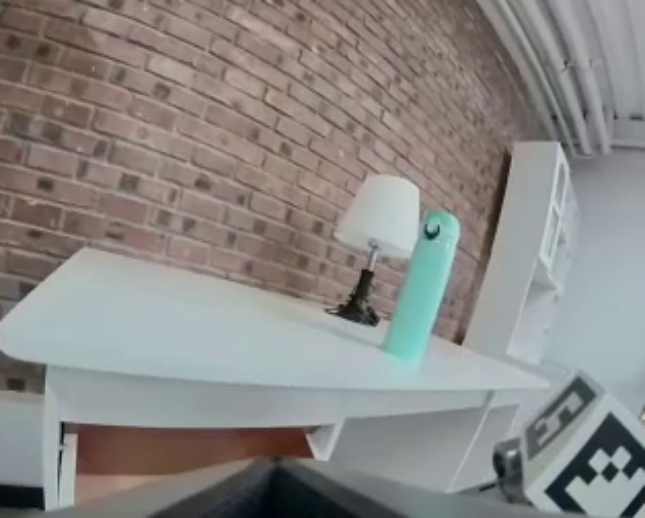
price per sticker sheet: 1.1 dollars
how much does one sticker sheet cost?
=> one sticker sheet costs 1.1 dollars.
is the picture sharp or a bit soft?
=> a bit soft and blurry
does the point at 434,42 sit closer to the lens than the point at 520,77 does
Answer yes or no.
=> Yes
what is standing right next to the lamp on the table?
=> a mint green bottle
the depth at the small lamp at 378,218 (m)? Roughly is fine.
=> 0.7
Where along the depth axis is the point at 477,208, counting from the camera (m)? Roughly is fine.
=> 1.6
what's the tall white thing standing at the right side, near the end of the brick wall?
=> a white shelf unit
